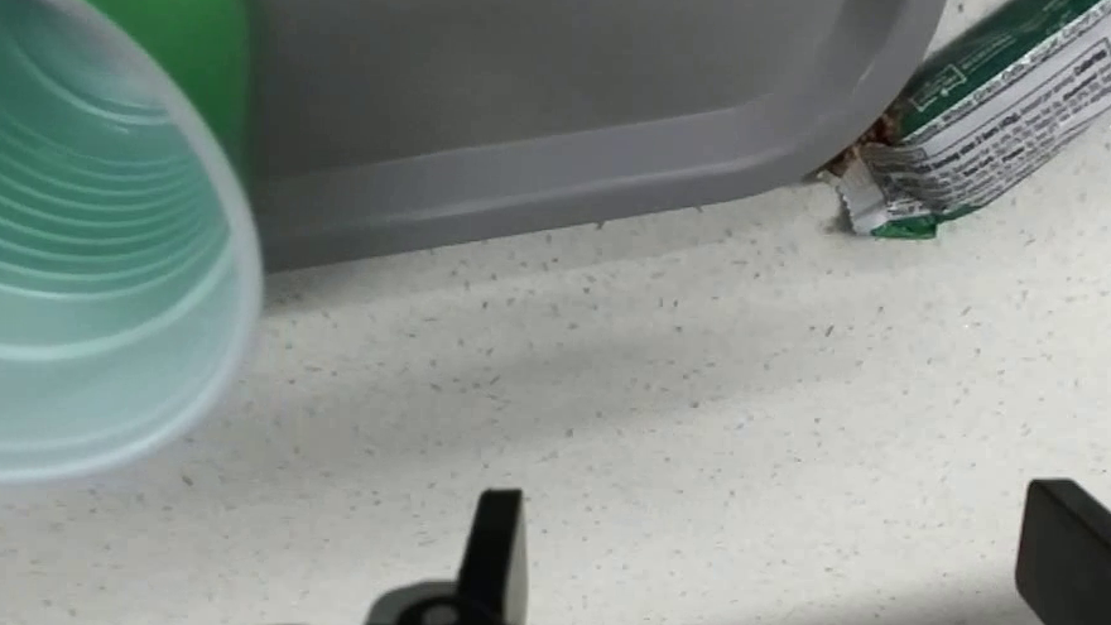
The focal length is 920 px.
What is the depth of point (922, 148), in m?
0.251
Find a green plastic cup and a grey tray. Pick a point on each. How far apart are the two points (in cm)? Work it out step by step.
Green plastic cup: at (22, 253), depth ~ 18.8 cm
Grey tray: at (494, 104), depth ~ 24.8 cm
Difference across the image ~ 10.3 cm
Depth difference = 24.8 - 18.8 = 6.0 cm
Distance = sqrt(difference across the image**2 + depth difference**2) = sqrt(10.3**2 + 6.0**2) = 11.9 cm
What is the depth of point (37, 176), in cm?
20.5
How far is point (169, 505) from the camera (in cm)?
32.5
